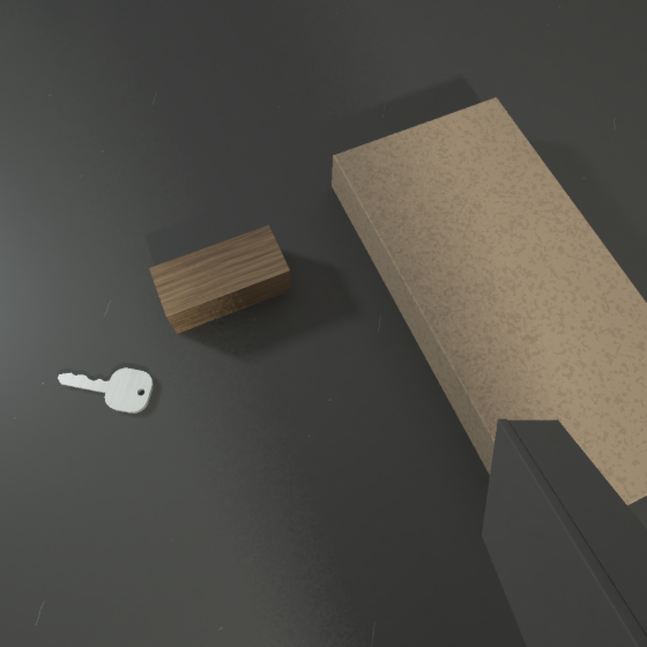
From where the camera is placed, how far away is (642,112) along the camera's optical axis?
1.251 feet

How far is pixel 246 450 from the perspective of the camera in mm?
291

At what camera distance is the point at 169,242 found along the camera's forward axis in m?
0.338

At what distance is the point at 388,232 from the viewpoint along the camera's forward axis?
307mm

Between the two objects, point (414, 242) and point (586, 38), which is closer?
point (414, 242)

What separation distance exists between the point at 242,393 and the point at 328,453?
57 millimetres

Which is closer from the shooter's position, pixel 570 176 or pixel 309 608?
pixel 309 608

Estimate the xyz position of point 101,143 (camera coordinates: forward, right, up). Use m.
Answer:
(0.365, -0.145, 0.117)

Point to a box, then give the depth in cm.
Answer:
(504, 285), 29.5 cm

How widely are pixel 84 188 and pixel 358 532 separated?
10.33 inches

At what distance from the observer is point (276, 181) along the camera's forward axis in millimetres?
355

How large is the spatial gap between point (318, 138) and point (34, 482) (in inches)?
10.35

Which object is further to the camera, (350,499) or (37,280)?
(37,280)

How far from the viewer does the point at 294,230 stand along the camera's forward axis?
13.46 inches

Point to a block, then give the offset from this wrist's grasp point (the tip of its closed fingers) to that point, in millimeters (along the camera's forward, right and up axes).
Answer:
[221,279], offset (222, -43, 46)

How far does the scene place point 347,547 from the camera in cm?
27.4

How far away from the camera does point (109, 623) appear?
26.0 cm

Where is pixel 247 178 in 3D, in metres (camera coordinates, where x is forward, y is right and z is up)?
(0.356, -0.048, 0.092)

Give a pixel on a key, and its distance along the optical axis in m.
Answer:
(117, 388), 0.299 m

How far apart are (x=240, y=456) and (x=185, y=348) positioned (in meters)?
0.069
